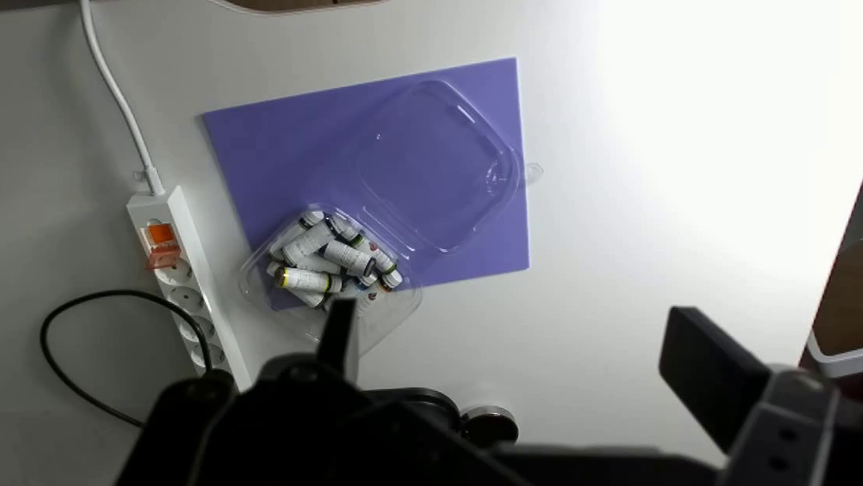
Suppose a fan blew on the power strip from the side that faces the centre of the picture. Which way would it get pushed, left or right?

Left.

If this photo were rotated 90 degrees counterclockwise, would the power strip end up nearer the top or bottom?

Bottom.

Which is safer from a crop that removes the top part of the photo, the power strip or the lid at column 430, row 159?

The power strip.

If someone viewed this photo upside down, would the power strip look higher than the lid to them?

Yes.

